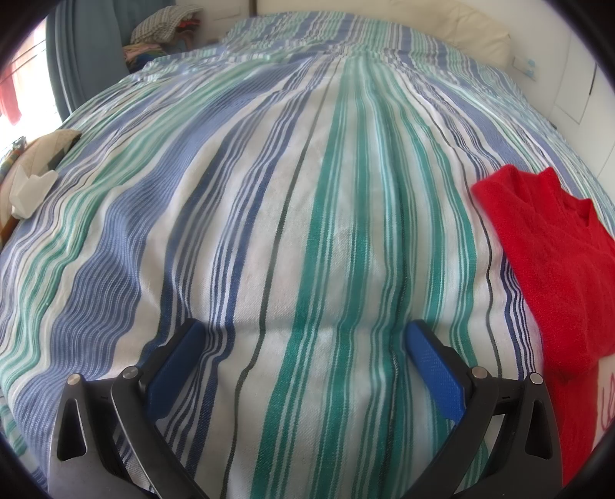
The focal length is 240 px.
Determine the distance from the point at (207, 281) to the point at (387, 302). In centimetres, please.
7.2 cm.
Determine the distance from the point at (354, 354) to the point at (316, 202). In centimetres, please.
6.8 cm.
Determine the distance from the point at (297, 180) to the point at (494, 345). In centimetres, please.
12.7 cm.
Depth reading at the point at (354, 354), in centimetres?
8.0 cm.
